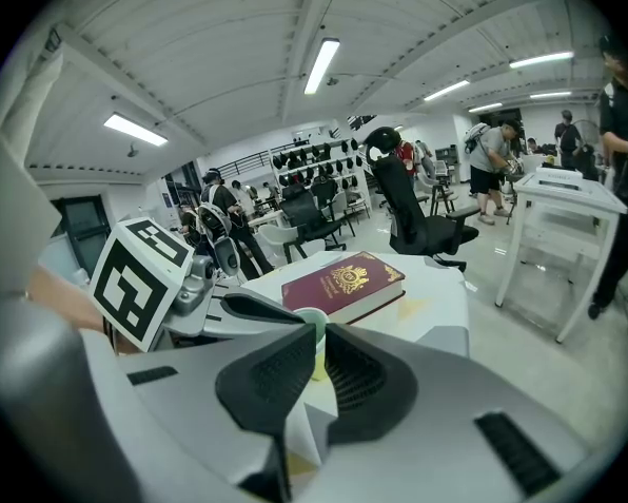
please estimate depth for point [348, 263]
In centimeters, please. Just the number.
36.0
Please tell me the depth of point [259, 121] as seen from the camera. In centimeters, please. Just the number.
300.1
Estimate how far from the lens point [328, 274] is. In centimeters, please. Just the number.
34.0
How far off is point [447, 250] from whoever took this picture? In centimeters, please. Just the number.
82.1
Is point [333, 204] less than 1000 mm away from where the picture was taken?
Nope
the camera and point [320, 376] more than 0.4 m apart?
Nope
